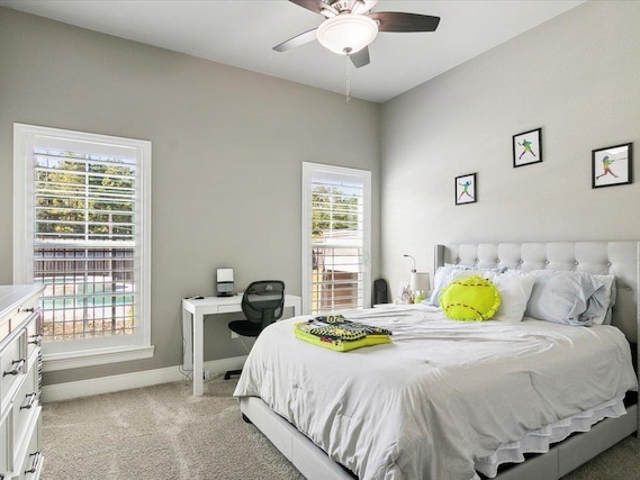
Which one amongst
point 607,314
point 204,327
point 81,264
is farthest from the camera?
point 204,327

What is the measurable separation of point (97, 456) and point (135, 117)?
2647 mm

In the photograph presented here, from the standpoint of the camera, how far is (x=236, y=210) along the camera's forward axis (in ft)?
12.8

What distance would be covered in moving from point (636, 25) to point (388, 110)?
2500 mm

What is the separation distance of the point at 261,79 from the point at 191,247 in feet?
6.24

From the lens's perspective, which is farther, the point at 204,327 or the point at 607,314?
the point at 204,327

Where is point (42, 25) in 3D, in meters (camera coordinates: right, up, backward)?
(-2.20, 1.70, -3.03)

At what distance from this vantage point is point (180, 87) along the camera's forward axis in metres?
3.62

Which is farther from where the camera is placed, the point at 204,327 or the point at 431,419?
the point at 204,327

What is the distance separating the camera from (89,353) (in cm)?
315

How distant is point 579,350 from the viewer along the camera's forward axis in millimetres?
2156

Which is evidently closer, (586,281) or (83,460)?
(83,460)

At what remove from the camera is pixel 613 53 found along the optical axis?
280 cm

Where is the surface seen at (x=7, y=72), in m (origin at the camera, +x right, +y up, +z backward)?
(-2.38, 1.27, -2.90)

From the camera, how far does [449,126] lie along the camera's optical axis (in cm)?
405

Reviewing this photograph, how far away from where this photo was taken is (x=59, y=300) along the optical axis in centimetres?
305

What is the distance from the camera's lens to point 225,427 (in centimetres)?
263

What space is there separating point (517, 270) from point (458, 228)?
2.90ft

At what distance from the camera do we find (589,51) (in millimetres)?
2924

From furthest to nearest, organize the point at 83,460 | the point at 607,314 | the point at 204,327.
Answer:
the point at 204,327
the point at 607,314
the point at 83,460

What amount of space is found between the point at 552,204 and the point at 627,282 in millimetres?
782

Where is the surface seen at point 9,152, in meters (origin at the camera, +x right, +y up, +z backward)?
(-2.36, 0.67, -2.90)

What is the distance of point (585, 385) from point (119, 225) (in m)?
3.47
